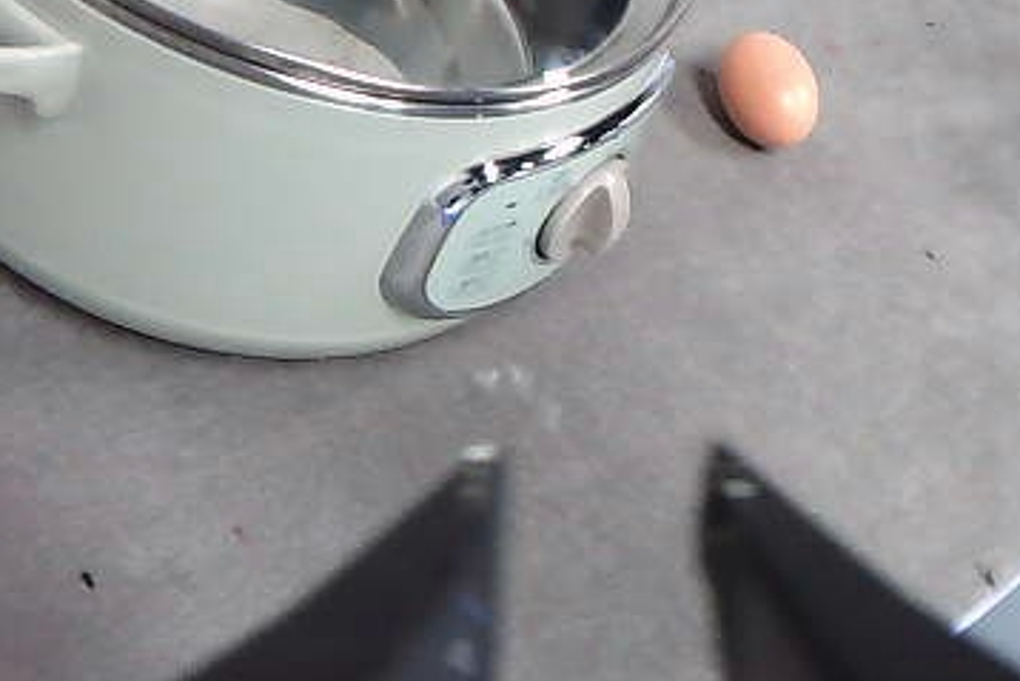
**If they were matching objects, which would take up more pixels in this wrist-camera shot, the knob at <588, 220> or the egg at <765, 72>? Answer in JSON.**
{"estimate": "the knob"}

**From the viewpoint of someone facing the lens, which side is the knob on when compared to the egg at <765, 72>, left or right? Answer in JSON.**
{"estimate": "right"}

**Would moving the gripper rightward in the image take it from the egg at <765, 72> toward the knob? Answer in JSON.**
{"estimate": "no"}

**Would the pot at <263, 1> appear on the right or left if this photo were shown unmirrored? Answer in JSON.**
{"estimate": "left"}

